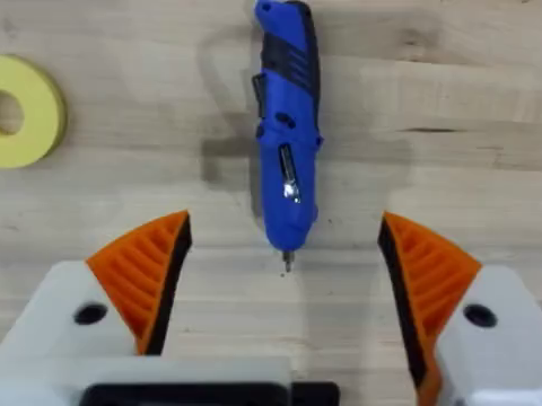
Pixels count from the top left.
Tell me how far into the scene the surface at column 367, row 261 sits, measured from the camera. Report lengths in millimetres. A rough figure will do. 422 mm
The surface at column 210, row 268 is how far from the camera in millimetres? A rough figure will do. 408 mm
what is distance of the surface at column 253, row 192 to the camera
Report lengths in millimetres. A rough figure will do. 388 mm
Between the screwdriver at column 286, row 124 and the surface at column 253, row 192, how far is it in millimetres? A rough figure will do. 82 mm
How far off is the surface at column 210, row 268 from the surface at column 86, row 142 in millimetres? A rough figure will do. 163 mm
Give an estimate of the distance between the surface at column 174, row 45 and the surface at column 77, row 254. Report lengths in millimetres. A rough figure will do. 212 mm
